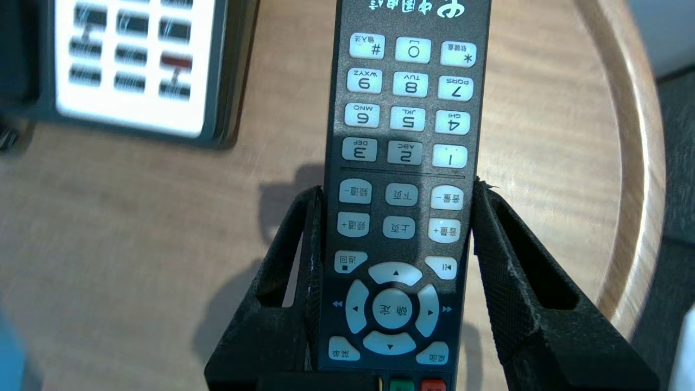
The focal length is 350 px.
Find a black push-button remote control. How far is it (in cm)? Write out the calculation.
Position in the image: (404, 119)
Edge pixels: (324, 186), (471, 197)
Span in the image = √((471 - 324)² + (197 - 186)²) = 147 px
Real span ≈ 4.6 cm
Depth = focal length × real span / span in the image = 350 × 4.6 / 147 = 11.0 cm
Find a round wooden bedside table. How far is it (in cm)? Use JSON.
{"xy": [630, 141], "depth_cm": 18.1}
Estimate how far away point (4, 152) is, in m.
0.20
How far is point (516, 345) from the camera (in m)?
0.08
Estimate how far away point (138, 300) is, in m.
0.20
